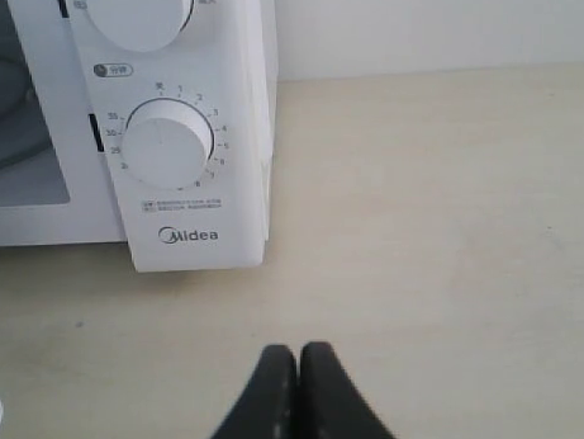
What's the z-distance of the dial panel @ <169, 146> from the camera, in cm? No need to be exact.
33cm
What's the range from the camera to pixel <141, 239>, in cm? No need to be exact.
39cm
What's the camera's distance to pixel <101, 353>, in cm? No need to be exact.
37cm
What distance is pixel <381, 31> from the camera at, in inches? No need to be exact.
26in
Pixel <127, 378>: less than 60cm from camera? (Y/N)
Y
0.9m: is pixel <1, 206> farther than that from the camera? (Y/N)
N
